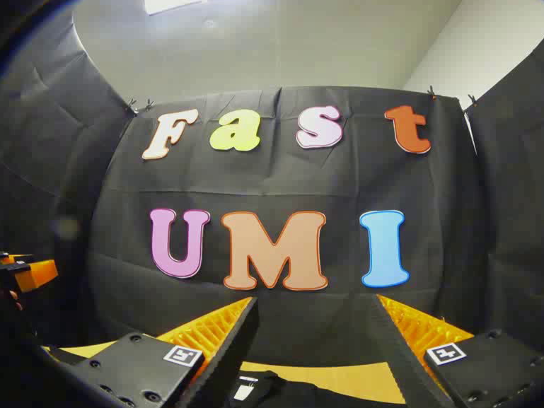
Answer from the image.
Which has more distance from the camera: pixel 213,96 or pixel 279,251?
Pixel 213,96.
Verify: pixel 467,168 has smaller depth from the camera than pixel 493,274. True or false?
False.
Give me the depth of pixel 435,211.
74.3cm.
